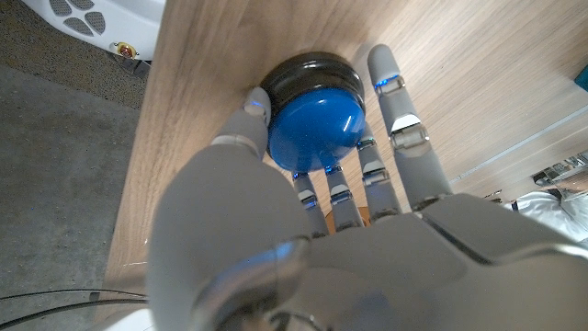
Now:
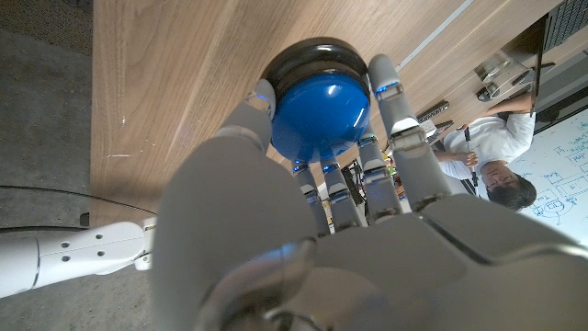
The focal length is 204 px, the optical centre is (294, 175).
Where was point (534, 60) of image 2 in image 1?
out of view
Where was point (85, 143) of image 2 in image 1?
[115, 196]
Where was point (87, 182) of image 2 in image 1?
[108, 239]
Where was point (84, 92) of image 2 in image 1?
[124, 143]
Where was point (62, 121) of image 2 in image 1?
[100, 173]
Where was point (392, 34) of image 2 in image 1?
[459, 156]
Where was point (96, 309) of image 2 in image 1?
out of view
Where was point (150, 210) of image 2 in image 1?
hidden
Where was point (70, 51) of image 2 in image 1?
[120, 106]
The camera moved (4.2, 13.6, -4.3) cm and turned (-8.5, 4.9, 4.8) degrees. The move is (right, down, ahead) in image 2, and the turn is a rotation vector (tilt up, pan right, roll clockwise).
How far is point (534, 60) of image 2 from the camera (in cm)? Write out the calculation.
In image 1: out of view, so can't triangulate
Depth ≈ 77.9 cm
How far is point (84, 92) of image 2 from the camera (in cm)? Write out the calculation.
In image 1: (124, 143)
Lens distortion: small, but non-square pixels can throw off triangulation
Depth ≈ 89.3 cm
